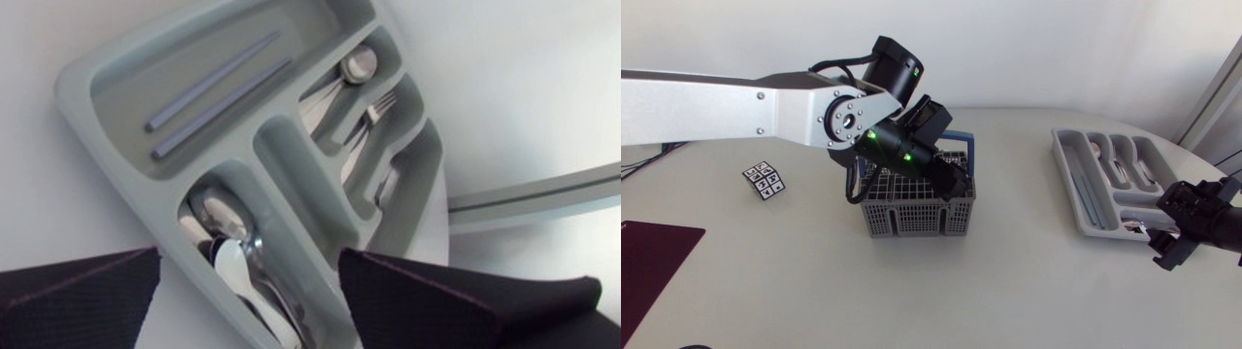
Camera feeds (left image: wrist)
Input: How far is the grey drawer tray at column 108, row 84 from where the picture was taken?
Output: 7.0 inches.
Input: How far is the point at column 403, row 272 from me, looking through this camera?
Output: 3.0 inches.
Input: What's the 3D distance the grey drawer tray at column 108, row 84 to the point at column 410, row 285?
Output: 7.6 inches.
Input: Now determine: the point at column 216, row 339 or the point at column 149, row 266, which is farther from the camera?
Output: The point at column 216, row 339.
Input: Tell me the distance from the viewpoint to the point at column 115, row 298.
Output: 2.7 inches.
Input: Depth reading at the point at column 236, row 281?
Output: 8.1 inches.
